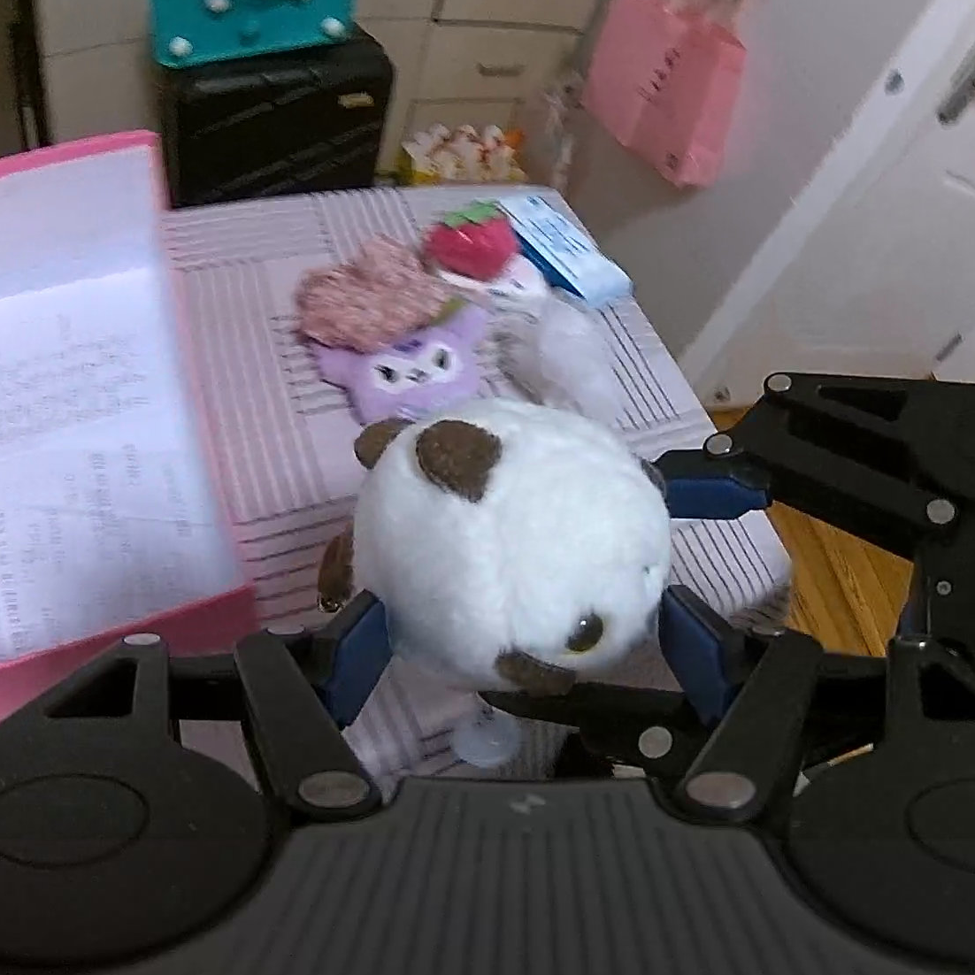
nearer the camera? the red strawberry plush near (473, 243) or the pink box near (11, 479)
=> the pink box
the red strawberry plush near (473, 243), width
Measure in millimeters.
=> 57 millimeters
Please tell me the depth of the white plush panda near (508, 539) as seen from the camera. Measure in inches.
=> 4.7 inches
